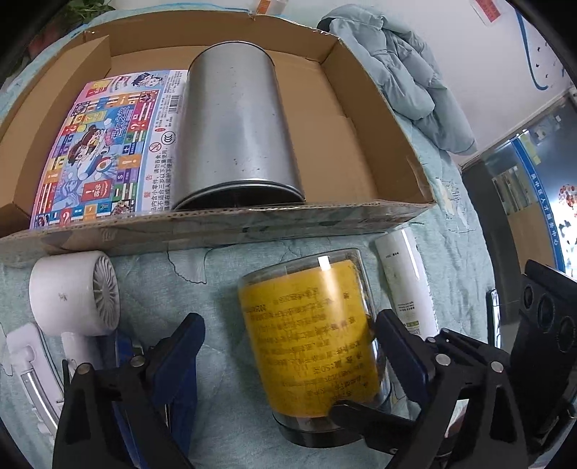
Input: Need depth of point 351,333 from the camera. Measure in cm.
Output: 10.3 centimeters.
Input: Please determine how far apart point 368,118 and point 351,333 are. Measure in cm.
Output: 31.6 centimeters.
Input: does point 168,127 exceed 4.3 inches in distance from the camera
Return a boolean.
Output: True
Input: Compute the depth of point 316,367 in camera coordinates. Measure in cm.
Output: 9.9 centimeters.
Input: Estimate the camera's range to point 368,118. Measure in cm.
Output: 28.3 centimeters.
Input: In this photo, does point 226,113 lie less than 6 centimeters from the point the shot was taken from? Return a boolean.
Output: False
